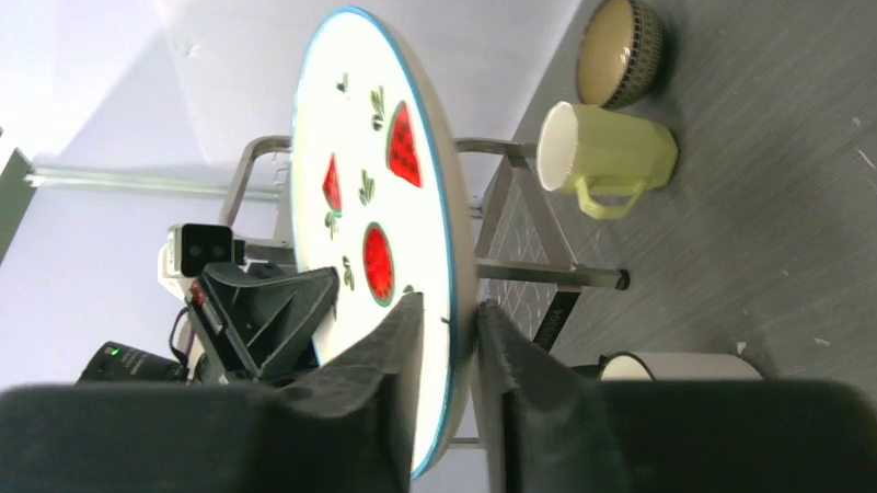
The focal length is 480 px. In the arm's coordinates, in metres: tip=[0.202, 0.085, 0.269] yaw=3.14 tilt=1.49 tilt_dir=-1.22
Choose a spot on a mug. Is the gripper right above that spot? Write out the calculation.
Mug: at (608, 150)
Spot straight below the gripper: right of the image
Offset right in the image ≈ -0.174 m
Offset up in the image ≈ 0.181 m
Image right, in the arm's axes = (cos(yaw), sin(yaw)) = (cos(3.14), sin(3.14)) = (-1.000, 0.002)
Image up, in the arm's axes = (-sin(yaw), cos(yaw)) = (-0.002, -1.000)
Move = offset right × image right + offset up × image up = -0.174 × (-1.000, 0.002) + 0.181 × (-0.002, -1.000) = (0.174, -0.181) m
Target = tip + move = (0.202, 0.085) + (0.174, -0.181) = (0.376, -0.096) m
Distance to move = √(0.174² + (-0.181)²) = 0.251 m
Lined up (within 0.02 m)? 0.251 ≥ 0.02, so no
